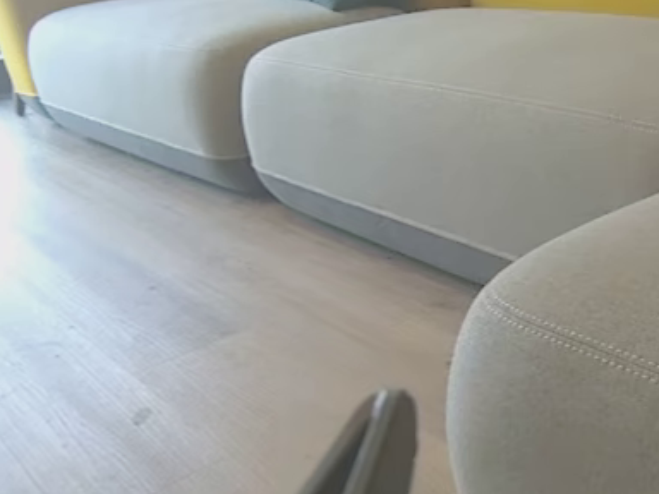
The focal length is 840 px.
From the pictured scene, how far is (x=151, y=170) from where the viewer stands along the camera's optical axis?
2321 millimetres

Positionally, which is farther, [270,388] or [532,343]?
[270,388]

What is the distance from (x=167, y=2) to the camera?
2.351 m

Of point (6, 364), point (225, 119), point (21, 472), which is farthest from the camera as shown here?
point (225, 119)

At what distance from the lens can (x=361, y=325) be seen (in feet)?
4.410

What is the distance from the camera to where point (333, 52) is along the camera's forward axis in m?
1.533

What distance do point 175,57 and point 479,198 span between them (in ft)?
3.063

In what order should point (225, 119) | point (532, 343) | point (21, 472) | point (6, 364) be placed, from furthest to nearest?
point (225, 119), point (6, 364), point (21, 472), point (532, 343)

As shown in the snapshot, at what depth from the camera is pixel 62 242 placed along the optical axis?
1923 millimetres

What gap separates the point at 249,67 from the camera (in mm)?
1718

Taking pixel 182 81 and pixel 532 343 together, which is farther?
pixel 182 81

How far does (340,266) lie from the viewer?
5.157 feet

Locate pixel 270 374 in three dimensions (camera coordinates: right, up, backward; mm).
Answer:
(-79, -180, -1247)

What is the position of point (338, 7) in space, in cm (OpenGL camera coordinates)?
(2.7, 52.4, -199.0)

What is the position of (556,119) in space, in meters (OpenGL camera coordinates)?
(0.277, 0.163, -1.051)

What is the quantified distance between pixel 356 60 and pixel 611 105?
1.812ft

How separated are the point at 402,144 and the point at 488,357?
800 mm

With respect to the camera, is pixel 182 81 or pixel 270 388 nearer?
pixel 270 388

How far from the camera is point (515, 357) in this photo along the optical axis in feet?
1.807

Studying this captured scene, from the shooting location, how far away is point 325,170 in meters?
1.560

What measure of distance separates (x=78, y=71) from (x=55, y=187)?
33.2cm

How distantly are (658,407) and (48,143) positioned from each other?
252.2 cm

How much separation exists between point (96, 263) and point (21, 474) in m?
0.682
